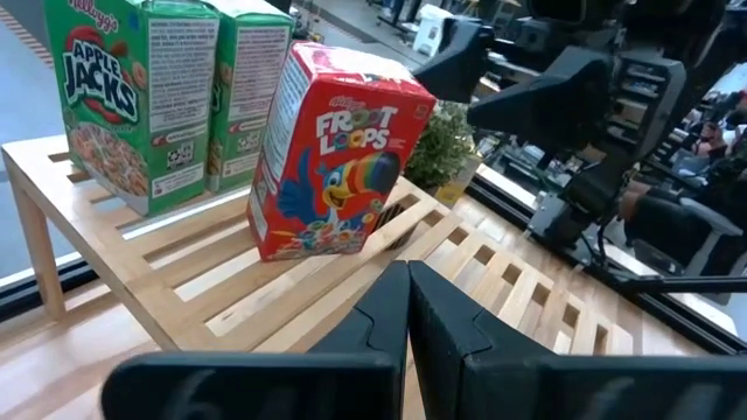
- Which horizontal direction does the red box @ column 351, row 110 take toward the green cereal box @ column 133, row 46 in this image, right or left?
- left
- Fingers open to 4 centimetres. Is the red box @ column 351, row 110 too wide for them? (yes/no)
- yes
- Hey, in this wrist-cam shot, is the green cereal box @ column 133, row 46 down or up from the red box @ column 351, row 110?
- up
